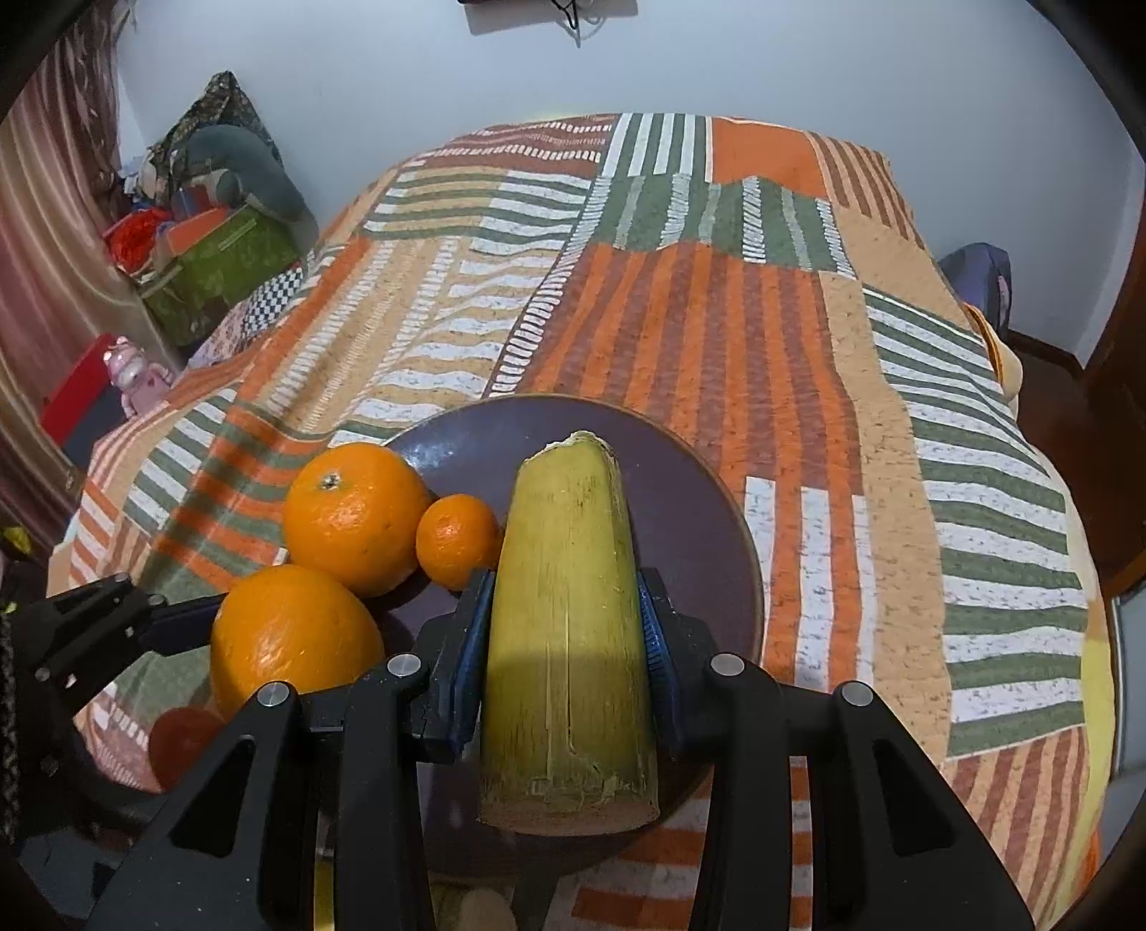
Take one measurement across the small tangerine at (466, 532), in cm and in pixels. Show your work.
Actual size ≈ 3.3 cm
Opposite edges: (420, 567), (493, 512)
Size in pixels = √((493 - 420)² + (567 - 512)²) = 91 px
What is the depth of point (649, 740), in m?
0.074
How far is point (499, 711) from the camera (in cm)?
7.9
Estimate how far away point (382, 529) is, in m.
0.145
